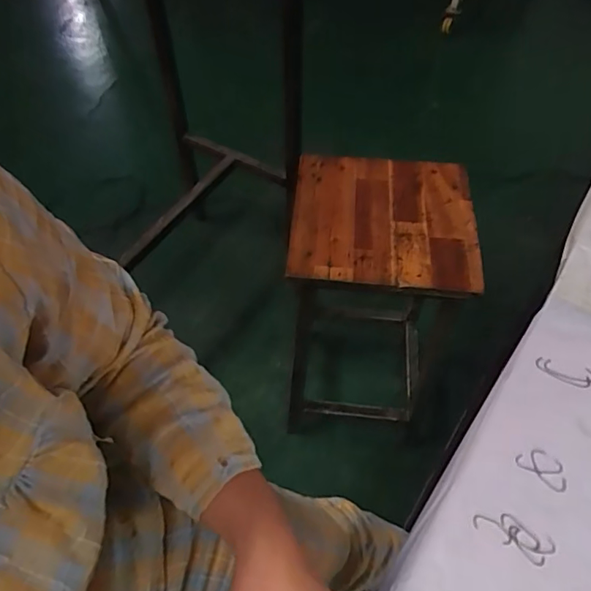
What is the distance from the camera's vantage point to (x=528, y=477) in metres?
0.453

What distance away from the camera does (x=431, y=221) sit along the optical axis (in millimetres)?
871

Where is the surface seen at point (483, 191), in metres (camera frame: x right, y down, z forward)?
(0.608, -0.336, 1.674)

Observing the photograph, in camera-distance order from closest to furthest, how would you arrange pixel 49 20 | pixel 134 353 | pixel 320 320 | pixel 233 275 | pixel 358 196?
pixel 134 353
pixel 358 196
pixel 320 320
pixel 233 275
pixel 49 20

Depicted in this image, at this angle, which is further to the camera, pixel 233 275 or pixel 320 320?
pixel 233 275

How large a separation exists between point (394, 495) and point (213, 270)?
0.884m

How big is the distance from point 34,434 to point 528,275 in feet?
4.678

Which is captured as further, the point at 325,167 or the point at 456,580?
the point at 325,167

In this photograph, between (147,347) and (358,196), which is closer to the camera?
(147,347)

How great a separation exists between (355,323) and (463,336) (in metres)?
0.298

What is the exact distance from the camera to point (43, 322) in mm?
274

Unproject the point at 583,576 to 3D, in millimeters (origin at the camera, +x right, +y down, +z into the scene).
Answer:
(227, 221, 409)

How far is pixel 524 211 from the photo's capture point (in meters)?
1.550

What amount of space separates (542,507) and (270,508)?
25.3 cm

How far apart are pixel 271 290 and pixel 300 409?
0.522 metres

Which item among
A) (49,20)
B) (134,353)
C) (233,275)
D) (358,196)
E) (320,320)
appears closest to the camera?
(134,353)

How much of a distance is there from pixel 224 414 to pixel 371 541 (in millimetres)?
515

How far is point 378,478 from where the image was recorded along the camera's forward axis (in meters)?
1.173

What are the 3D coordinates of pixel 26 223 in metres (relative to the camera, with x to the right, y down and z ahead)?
(-0.137, -0.037, 0.264)

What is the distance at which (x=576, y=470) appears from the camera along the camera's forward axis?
45.7 cm

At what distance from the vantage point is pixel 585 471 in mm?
458

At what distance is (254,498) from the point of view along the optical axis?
335mm

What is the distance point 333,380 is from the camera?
1.388 metres
